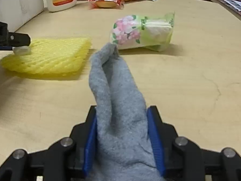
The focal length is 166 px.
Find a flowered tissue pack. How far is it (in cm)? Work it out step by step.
Position in the image: (142, 31)
Endpoints: (111, 31), (173, 31)
Span in pixels = 173 − 111 = 62 px
Real span ≈ 7.2 cm
Distance = focal length × real span / span in pixels = 166 × 7.2 / 62 = 19.3 cm
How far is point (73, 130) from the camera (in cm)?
8.6
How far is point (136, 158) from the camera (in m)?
0.09
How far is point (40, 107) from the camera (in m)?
0.14
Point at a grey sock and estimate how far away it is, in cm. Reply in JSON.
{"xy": [120, 108], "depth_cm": 11.7}
